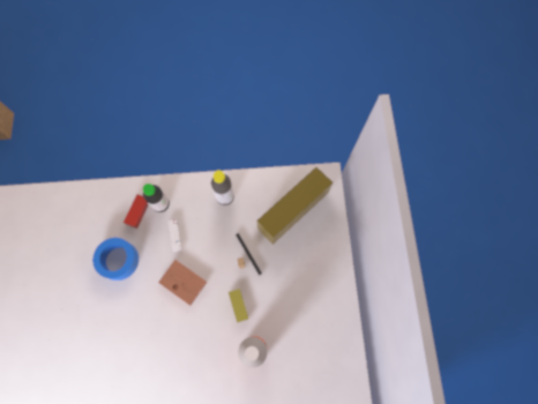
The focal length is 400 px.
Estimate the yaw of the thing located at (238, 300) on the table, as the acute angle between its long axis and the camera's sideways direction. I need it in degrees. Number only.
72
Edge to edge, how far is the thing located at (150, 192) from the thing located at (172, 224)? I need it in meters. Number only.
0.037
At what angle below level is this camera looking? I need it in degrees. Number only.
72
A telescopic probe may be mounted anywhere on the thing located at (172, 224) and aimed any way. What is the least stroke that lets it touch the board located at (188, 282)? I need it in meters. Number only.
0.026
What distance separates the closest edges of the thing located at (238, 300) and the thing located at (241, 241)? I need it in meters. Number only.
0.065
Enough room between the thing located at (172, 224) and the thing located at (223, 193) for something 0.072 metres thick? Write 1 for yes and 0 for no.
1
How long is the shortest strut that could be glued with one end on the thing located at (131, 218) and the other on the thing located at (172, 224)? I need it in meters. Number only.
0.079
